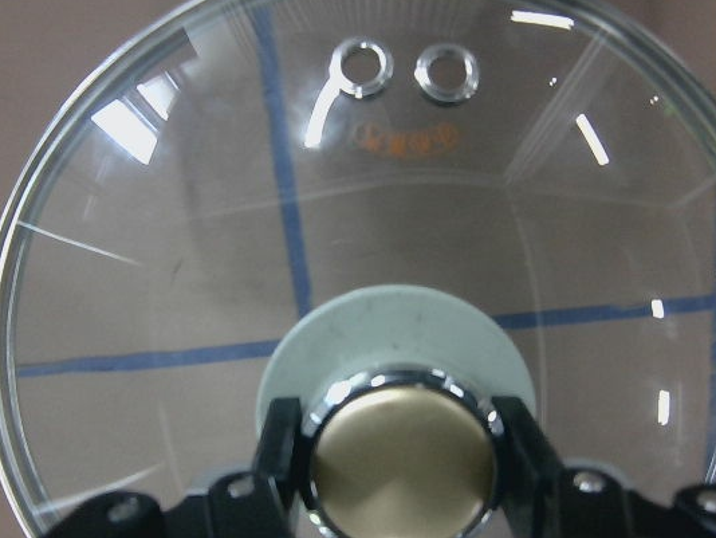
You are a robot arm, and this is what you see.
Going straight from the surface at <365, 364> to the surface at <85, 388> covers 25.7 centimetres.
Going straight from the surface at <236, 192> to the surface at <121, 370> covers 12.2 centimetres.
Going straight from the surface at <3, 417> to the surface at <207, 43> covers 12.8 centimetres.
